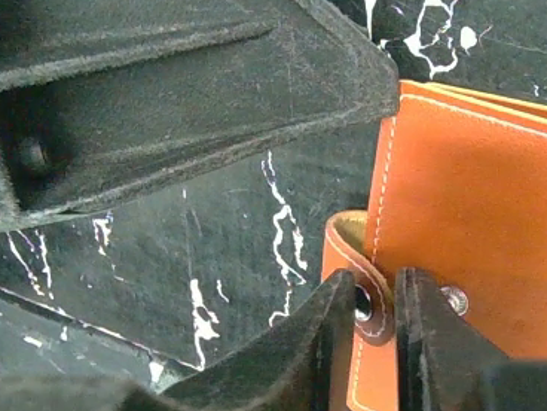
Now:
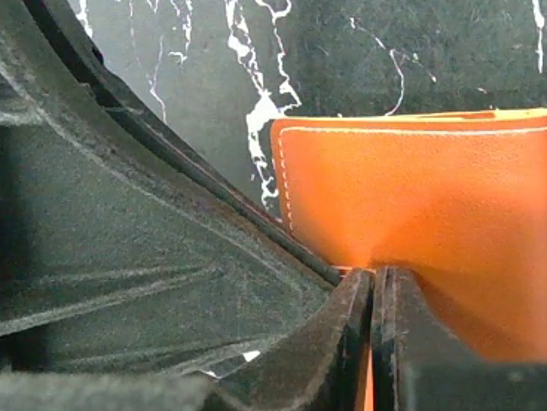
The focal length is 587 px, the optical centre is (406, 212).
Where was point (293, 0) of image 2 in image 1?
[461, 56]
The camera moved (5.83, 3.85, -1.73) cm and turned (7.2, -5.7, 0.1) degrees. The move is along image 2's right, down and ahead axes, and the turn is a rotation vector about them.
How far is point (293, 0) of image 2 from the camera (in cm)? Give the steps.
In image 1: (461, 56)
Lens distortion: small
Corrected for the turn = (461, 56) rotated by (-7.2, 5.7, -0.1) degrees = (518, 131)
Shift in x = 518 - 293 = 225 px
Pixels from centre = 518 - 406 = 112 px
Depth = (focal length · move right - pixels from centre · move ahead) / shift = (587 · 5.83 - 112 · (-1.73)) / 225 = (3422.21 - (-193.76)) / 225 = 3615.97 / 225 = 16.1 cm
